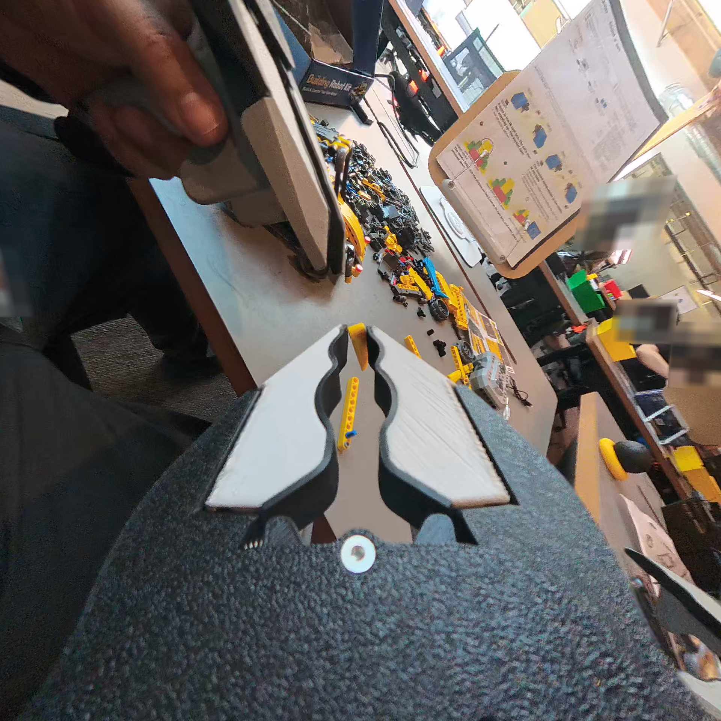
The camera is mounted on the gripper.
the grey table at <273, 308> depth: 27 cm
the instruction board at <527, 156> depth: 60 cm
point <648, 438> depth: 152 cm
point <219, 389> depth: 90 cm
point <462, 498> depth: 6 cm
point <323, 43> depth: 45 cm
